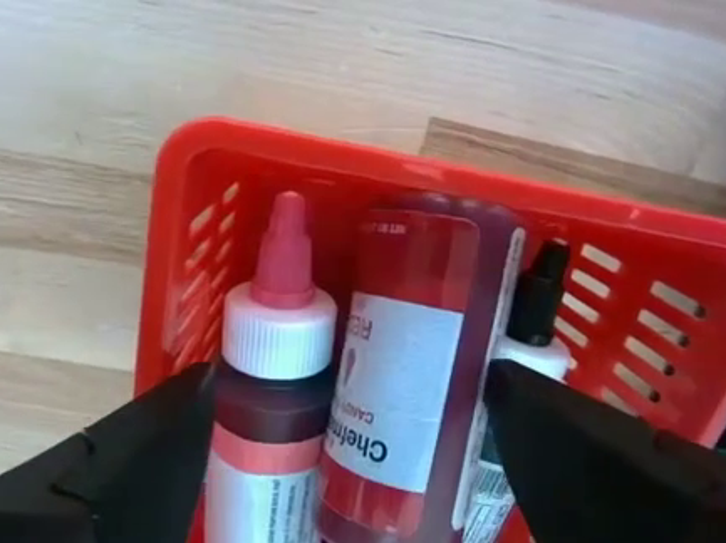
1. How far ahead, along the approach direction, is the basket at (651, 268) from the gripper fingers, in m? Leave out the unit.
0.020
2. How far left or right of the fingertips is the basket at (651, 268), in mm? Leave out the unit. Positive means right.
+65
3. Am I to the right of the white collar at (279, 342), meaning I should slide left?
Yes
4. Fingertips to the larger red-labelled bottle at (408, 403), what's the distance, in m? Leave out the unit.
0.008
